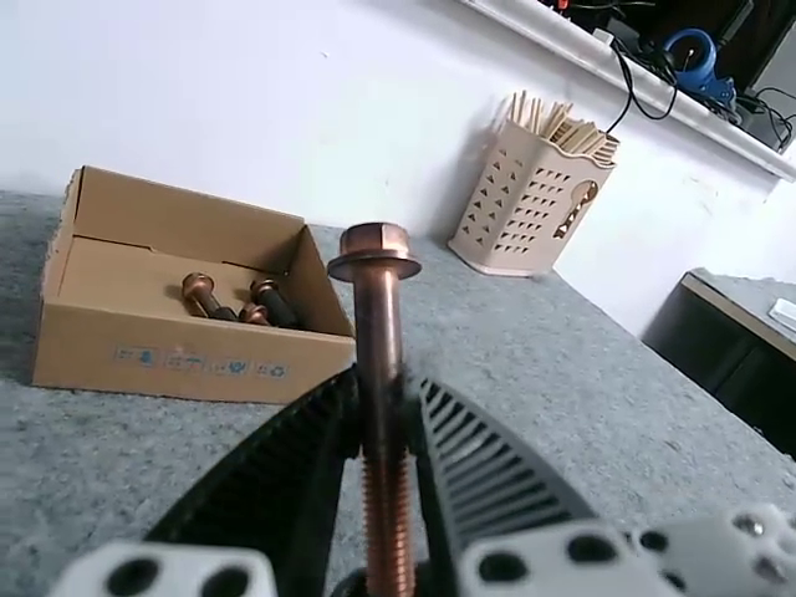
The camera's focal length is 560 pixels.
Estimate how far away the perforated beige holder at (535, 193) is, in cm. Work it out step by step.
Physical size ≈ 15.4 cm
Edges: (498, 274), (557, 147)
Size in pixels = √((557 − 498)² + (274 − 147)²) = 140 px
Depth = focal length × physical size / size in pixels = 560 × 15.4 / 140 = 61.6 cm
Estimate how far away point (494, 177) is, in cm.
61.9
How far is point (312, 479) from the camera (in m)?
0.094
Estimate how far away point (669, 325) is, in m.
1.218
